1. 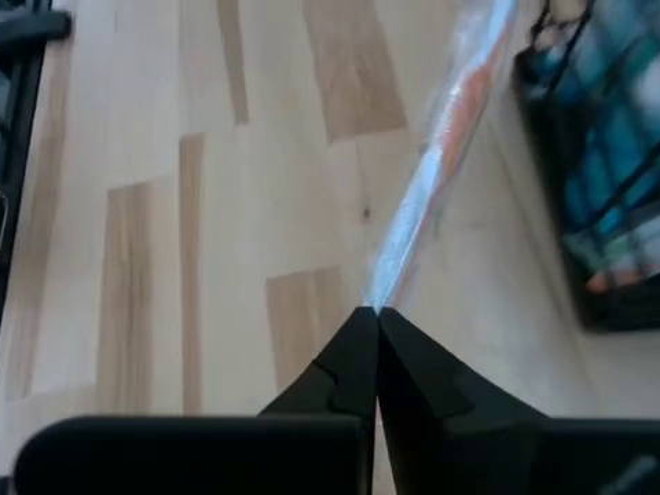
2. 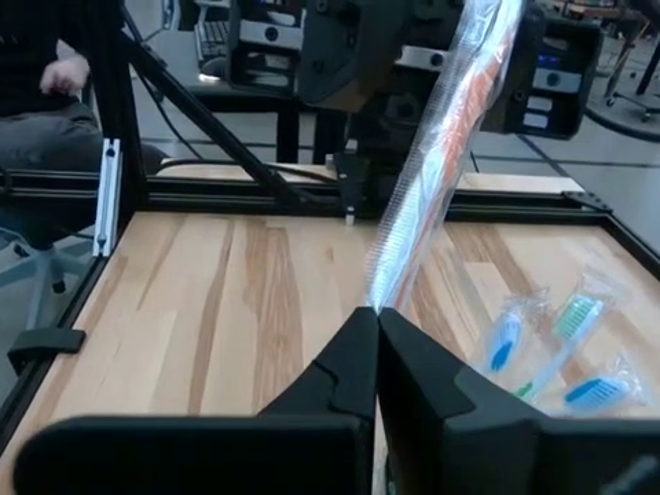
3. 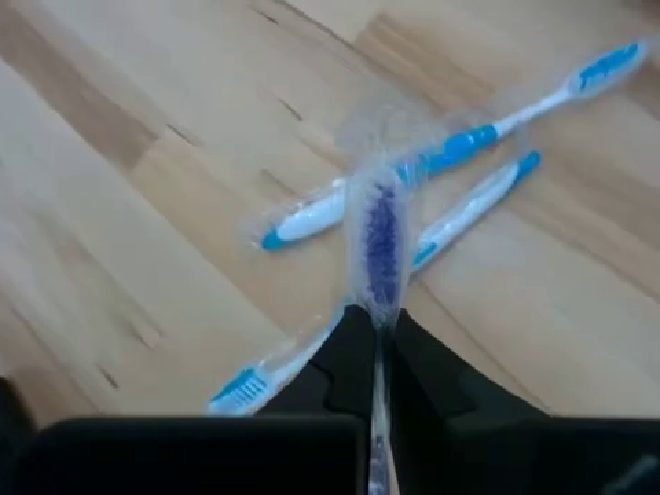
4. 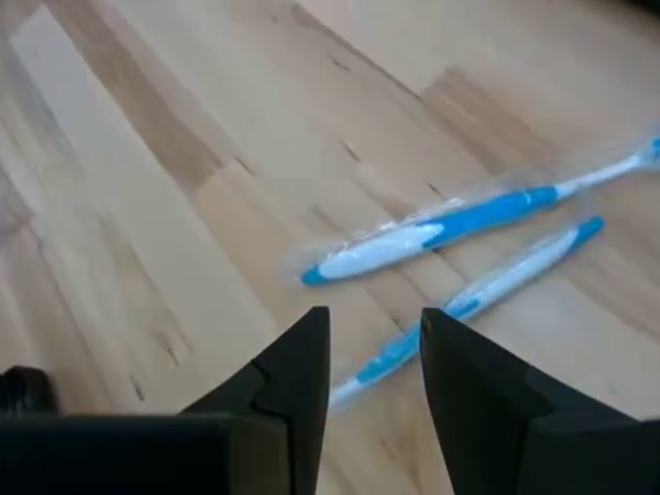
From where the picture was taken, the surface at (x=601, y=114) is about 197 millimeters away.
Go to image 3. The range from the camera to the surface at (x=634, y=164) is 184 millimeters.
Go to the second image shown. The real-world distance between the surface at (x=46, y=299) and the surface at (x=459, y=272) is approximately 1478 millimeters.
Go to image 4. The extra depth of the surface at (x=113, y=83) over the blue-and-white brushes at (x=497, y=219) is 126 millimeters.
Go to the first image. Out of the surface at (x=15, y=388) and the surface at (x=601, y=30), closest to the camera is the surface at (x=601, y=30).
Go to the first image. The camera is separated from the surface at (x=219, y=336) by 215 millimeters.
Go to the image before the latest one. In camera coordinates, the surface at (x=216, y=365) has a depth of 218 millimeters.
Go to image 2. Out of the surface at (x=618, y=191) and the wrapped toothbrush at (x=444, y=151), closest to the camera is the wrapped toothbrush at (x=444, y=151).
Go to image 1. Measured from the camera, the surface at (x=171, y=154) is 263 millimeters away.
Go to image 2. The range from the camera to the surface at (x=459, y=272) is 583 millimeters.
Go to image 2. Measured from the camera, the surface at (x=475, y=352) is 467 millimeters away.
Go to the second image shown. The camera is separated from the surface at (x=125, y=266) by 536 millimeters.
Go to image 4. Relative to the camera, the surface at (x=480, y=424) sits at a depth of 70 millimeters.
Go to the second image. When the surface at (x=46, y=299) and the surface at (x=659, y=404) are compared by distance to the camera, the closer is the surface at (x=659, y=404).
